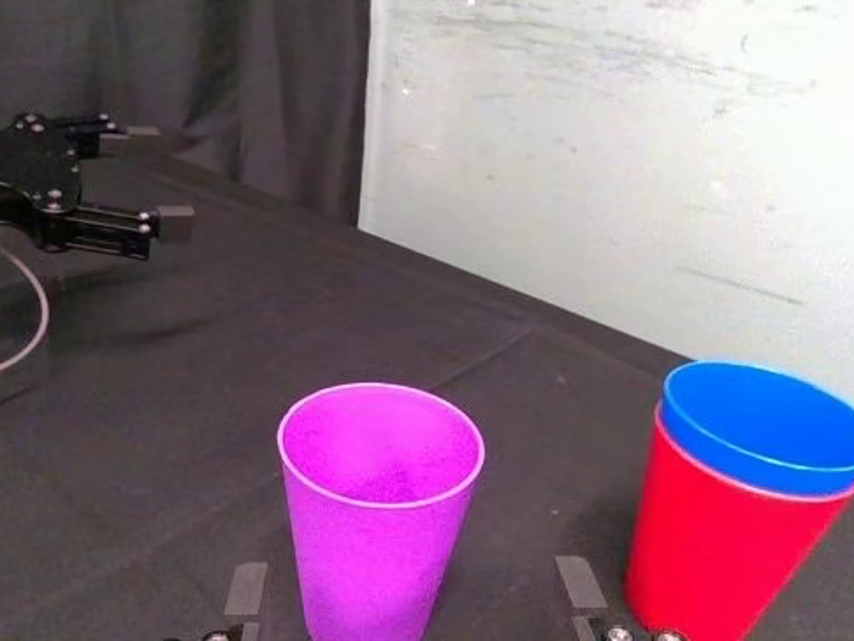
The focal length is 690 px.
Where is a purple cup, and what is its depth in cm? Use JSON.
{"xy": [382, 457], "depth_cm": 25.2}
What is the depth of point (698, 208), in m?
0.683
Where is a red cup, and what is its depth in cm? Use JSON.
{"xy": [721, 543], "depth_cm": 21.8}
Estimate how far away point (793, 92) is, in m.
0.598
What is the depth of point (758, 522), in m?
0.208
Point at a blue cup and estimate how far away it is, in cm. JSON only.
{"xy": [759, 425], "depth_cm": 25.3}
